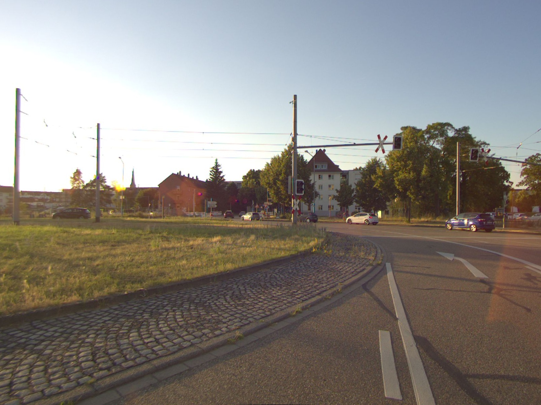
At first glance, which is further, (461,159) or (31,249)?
(461,159)

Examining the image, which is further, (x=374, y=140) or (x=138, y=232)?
(x=374, y=140)

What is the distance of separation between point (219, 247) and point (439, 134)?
43002mm

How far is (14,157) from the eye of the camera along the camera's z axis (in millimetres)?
21609

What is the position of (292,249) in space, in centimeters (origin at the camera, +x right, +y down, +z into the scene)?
(61, 127, 922)

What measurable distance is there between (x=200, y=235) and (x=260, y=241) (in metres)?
2.99

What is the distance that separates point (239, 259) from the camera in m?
7.63

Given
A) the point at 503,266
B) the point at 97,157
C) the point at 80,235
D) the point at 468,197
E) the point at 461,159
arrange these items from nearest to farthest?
the point at 503,266
the point at 80,235
the point at 97,157
the point at 461,159
the point at 468,197

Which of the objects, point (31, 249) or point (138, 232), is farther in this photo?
point (138, 232)

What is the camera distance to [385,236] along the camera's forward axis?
16454 millimetres

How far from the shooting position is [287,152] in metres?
54.5

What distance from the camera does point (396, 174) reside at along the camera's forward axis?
3915 cm

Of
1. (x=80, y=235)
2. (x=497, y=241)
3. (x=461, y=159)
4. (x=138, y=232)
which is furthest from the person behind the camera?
(x=461, y=159)

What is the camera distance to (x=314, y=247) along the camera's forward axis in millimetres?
10241

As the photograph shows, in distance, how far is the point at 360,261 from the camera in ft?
27.3

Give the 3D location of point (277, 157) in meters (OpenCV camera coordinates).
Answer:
(1.20, -7.09, 54.30)

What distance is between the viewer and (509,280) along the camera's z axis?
6.68m

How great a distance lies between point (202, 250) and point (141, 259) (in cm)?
191

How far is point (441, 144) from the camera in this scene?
42.5m

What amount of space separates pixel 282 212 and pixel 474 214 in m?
41.6

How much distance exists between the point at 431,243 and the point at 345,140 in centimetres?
1089

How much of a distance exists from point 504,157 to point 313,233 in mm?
21079

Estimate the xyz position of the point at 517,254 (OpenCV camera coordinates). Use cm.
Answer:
(808, 164, 1068)
